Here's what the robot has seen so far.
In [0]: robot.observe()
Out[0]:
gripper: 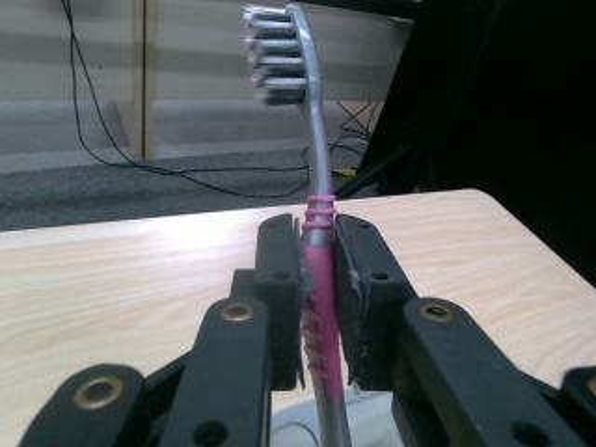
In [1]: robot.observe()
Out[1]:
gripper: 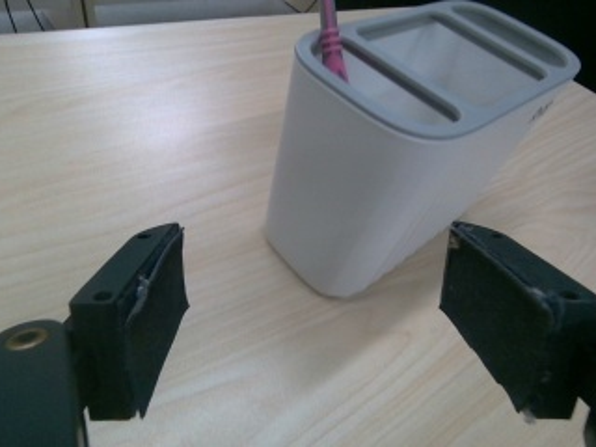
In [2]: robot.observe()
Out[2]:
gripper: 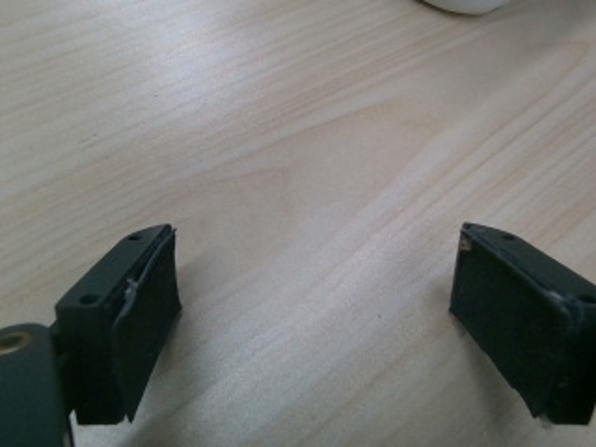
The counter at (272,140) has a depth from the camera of 134 mm.
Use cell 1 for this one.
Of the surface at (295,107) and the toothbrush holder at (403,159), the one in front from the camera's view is the toothbrush holder at (403,159).
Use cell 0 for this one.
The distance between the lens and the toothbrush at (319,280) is 95 mm.
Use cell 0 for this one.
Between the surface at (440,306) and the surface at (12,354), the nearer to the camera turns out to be the surface at (440,306).
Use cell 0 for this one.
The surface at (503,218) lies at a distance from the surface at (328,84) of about 1248 mm.
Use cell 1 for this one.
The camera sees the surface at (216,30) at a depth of 396 mm.
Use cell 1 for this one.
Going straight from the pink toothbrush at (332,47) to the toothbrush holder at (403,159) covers 58 mm.
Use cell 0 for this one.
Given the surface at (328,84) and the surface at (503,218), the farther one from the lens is the surface at (328,84).
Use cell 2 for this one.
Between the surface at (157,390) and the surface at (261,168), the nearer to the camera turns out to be the surface at (157,390).
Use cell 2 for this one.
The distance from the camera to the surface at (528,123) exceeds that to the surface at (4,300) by 41 mm.
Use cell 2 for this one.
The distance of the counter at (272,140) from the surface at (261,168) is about 12 mm.
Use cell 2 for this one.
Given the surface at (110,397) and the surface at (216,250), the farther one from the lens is the surface at (216,250).
